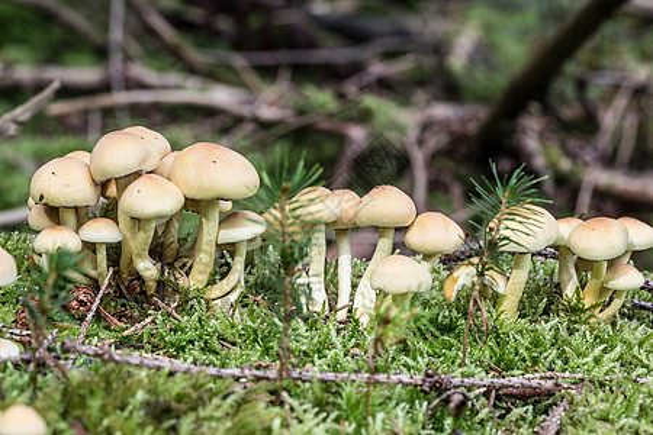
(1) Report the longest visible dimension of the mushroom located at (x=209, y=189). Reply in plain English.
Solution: Somewhere around 59 mm.
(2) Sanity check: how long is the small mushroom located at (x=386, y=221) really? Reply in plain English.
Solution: Estimated 61 mm.
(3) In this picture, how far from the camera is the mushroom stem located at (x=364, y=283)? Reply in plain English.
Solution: I'd estimate 356 mm.
